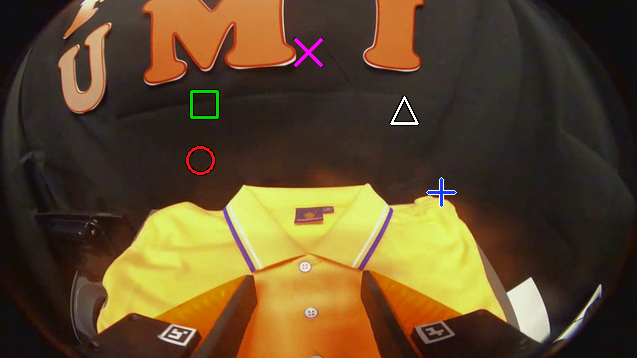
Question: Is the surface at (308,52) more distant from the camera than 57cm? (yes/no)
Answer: no

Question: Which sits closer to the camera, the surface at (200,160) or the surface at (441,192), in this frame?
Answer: surface at (200,160)

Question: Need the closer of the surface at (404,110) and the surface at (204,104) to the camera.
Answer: surface at (204,104)

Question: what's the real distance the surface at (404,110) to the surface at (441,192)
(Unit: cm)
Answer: 42.8

